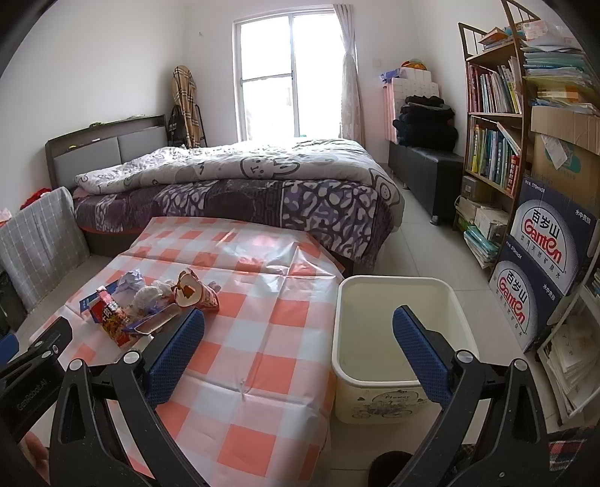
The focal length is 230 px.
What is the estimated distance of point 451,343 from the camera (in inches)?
12.64

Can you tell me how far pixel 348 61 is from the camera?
189.2 cm

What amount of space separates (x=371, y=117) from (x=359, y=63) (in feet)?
2.190

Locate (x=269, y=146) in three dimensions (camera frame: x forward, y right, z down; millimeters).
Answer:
(1492, -210, -686)

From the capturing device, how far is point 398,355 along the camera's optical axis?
0.481 m

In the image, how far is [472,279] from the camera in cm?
76.8

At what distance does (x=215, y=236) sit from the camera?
1.963ft

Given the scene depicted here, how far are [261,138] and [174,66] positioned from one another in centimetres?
164.4

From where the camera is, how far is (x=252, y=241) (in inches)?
22.62

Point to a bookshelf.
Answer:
(495, 124)

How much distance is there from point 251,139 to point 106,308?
2.849 metres

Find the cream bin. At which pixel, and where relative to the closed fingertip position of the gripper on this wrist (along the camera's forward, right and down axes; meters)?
[398, 389], offset (0.107, 0.125, 0.149)

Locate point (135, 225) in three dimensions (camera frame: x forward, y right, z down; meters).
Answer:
(0.818, -0.715, -0.085)

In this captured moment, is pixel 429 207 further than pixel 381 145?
No

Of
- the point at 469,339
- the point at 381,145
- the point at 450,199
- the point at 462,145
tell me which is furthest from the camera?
the point at 381,145

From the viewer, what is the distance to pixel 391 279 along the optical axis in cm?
41.7

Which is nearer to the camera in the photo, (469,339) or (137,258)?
(469,339)

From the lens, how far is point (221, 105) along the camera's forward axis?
2426 mm

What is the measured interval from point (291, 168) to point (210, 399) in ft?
2.182
